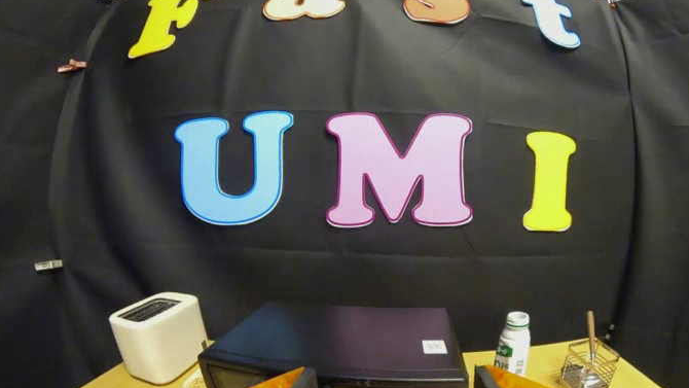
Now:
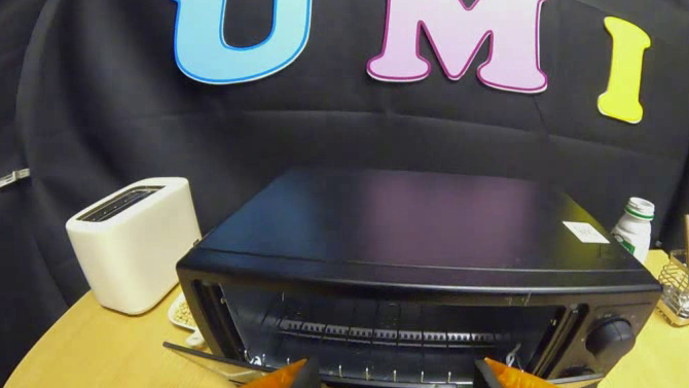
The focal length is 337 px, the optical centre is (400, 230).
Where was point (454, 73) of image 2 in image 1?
[393, 217]
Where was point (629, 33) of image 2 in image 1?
[553, 143]
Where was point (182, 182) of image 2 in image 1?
[193, 299]
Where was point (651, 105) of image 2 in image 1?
[579, 208]
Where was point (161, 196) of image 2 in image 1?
[179, 308]
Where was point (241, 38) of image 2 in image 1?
[231, 186]
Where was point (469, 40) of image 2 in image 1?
[404, 186]
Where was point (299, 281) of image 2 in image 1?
[255, 369]
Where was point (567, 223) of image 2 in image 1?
[424, 341]
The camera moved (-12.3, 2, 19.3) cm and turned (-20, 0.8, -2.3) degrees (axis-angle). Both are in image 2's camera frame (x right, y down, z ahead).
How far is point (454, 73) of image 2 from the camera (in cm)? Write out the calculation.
In image 1: (393, 217)
Lens distortion: too large to triangulate
Estimated depth ≈ 56.9 cm
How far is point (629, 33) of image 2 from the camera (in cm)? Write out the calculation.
In image 1: (553, 143)
Lens distortion: too large to triangulate
Estimated depth ≈ 53.2 cm
